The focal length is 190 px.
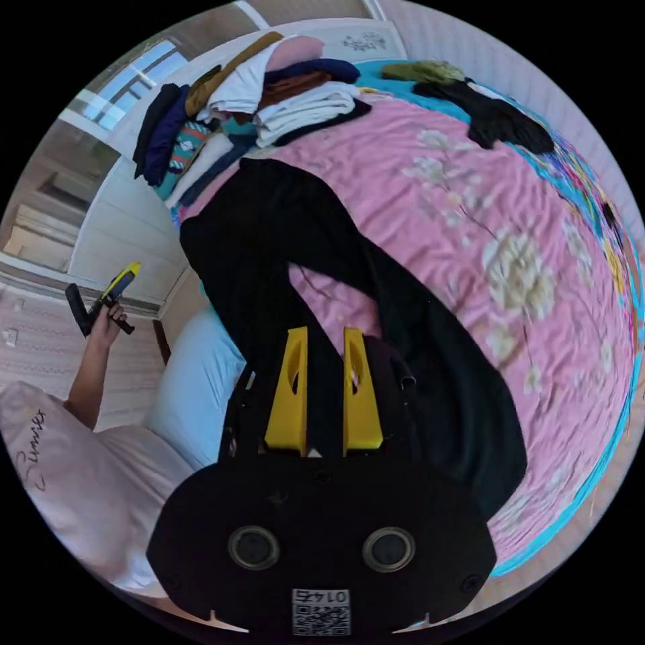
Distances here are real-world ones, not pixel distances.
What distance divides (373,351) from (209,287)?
0.39 meters

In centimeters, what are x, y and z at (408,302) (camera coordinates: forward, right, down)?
(23.4, 11.2, -3.5)

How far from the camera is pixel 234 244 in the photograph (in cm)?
33.4

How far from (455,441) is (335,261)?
314 mm

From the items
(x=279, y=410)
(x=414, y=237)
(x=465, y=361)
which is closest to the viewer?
(x=279, y=410)

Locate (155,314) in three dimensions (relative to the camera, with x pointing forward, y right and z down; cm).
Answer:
(151.9, -178.8, -14.9)

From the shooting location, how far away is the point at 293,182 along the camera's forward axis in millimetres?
309

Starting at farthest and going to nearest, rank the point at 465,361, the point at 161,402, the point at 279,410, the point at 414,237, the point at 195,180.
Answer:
the point at 195,180 → the point at 161,402 → the point at 414,237 → the point at 465,361 → the point at 279,410

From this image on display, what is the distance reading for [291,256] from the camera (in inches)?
11.54

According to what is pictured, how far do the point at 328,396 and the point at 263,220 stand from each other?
0.34 m

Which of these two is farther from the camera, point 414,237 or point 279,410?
point 414,237

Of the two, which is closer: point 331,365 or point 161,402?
point 331,365

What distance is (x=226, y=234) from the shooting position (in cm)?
34.4

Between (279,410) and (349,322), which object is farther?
(349,322)

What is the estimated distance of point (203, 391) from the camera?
0.32 m

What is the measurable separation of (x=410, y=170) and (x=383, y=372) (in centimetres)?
38.1

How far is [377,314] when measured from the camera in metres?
0.25

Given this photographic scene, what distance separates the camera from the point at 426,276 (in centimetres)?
23.6

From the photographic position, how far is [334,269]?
0.27 m

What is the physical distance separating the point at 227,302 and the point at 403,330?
1.027ft

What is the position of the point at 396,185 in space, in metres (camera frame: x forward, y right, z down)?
(0.260, 0.127, -0.252)

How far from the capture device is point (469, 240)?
0.732ft

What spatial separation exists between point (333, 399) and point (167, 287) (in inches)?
77.63
